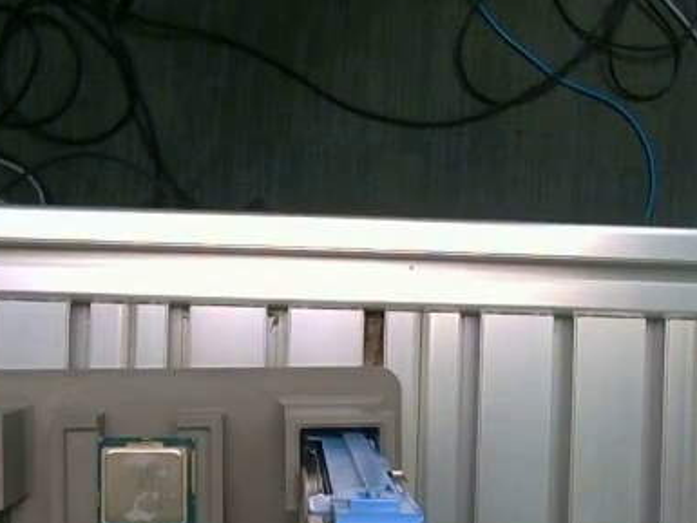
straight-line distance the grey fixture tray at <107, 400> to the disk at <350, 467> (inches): 4.9
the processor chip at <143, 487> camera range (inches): 10.2
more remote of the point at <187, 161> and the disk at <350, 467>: point at <187, 161>
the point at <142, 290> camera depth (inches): 11.3
